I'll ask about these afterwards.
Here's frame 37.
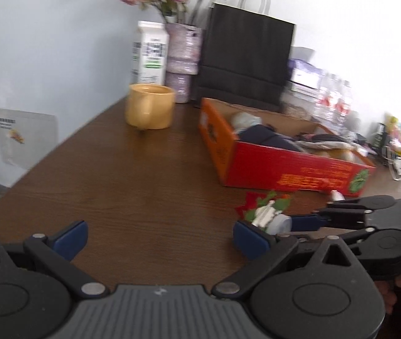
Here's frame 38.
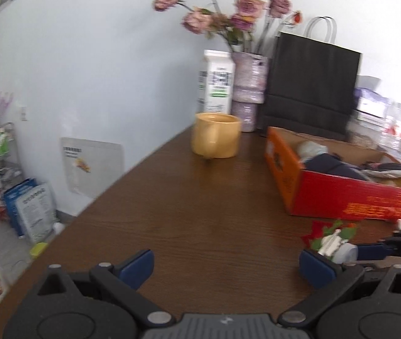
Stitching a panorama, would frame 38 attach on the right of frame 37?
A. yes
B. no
B.
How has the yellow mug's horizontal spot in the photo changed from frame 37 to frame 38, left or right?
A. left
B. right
B.
